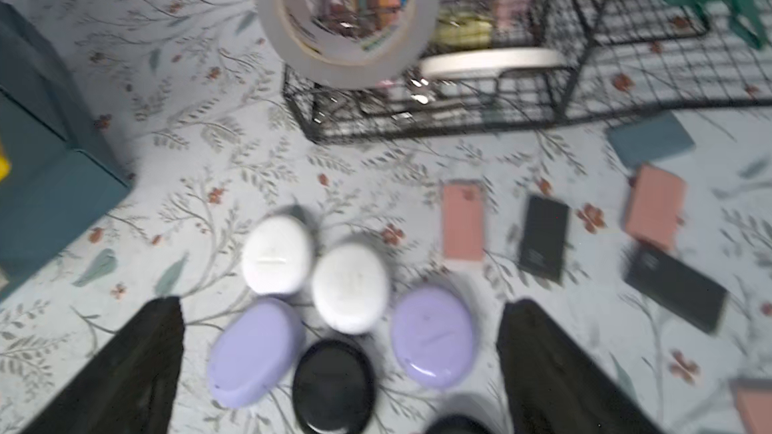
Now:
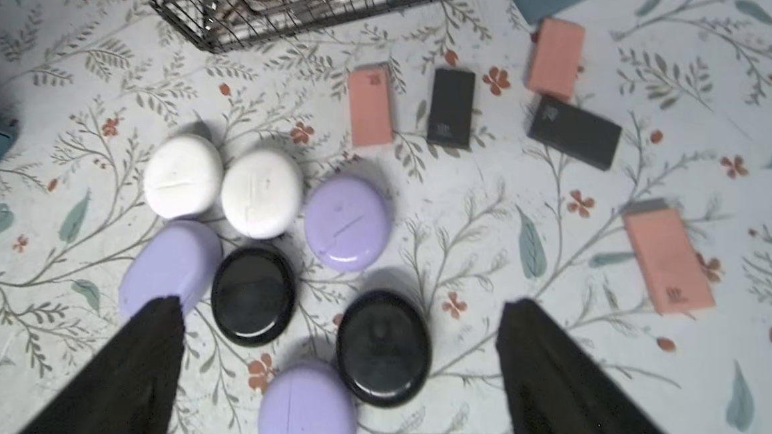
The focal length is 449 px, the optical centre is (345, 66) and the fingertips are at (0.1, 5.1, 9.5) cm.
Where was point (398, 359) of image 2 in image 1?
out of view
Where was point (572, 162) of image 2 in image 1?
[673, 318]
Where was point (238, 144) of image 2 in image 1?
[330, 233]
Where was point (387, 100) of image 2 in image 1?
[479, 217]
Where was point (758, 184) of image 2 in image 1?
out of view
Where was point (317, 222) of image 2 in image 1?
[404, 328]
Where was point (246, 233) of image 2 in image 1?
[331, 325]
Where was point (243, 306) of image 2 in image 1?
[325, 401]
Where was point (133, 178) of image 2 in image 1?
[229, 248]
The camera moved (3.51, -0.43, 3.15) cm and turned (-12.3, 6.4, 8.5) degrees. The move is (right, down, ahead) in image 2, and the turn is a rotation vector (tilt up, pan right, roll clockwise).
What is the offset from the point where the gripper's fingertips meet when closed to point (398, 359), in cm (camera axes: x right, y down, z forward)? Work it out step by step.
In image 1: out of view, so can't triangulate
Depth by eye ~ 22.1 cm
Right of the camera ~ 2.6 cm
Down from the camera ~ 13.5 cm
From the fingertips = (right, down, depth) - fingertips = (2.6, 13.5, 22.1) - (0.1, 5.1, 9.5) = (2.5, 8.4, 12.6) cm
Would the fingertips close on that exact spot? no
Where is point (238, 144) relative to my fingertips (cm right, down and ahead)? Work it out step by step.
In image 1: (330, 233)
Lens distortion: small
Corrected for the turn = (330, 233) rotated by (12.3, -6.4, -8.5) degrees = (298, 135)
Shift in x = 298 - 238 = 60 px
Pixels from centre = 298 - 345 = -47 px
Depth = (focal length * move right - pixels from centre * move ahead) / shift = (449 * 3.51 - (-47) * 3.15) / 60 = (1575.99 - (-148.05)) / 60 = 1724.04 / 60 = 28.7 cm
Right of the camera ~ -6.9 cm
Down from the camera ~ 4.6 cm
From the fingertips = (right, down, depth) - fingertips = (-6.9, 4.6, 28.7) - (0.1, 5.1, 9.5) = (-7.0, -0.5, 19.2) cm
Would the fingertips close on that exact spot? no
